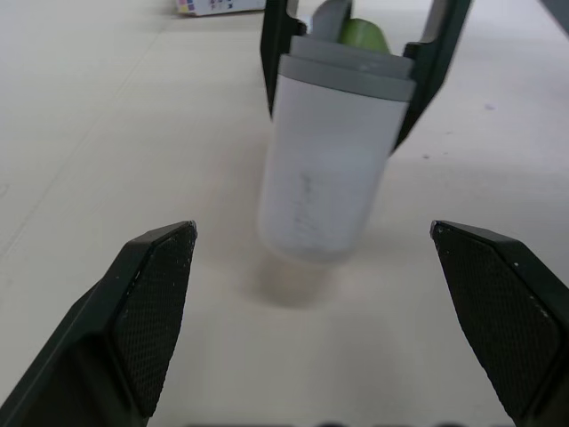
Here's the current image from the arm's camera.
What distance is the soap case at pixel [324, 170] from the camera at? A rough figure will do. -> approximately 118 millimetres
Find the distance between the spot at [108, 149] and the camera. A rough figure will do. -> approximately 226 millimetres
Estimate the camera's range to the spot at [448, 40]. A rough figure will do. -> approximately 119 millimetres
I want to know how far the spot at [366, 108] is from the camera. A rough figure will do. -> approximately 109 millimetres
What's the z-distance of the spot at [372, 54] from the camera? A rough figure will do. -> approximately 106 millimetres
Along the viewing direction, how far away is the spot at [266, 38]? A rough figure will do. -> approximately 137 millimetres
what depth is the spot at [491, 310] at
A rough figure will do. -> approximately 74 millimetres
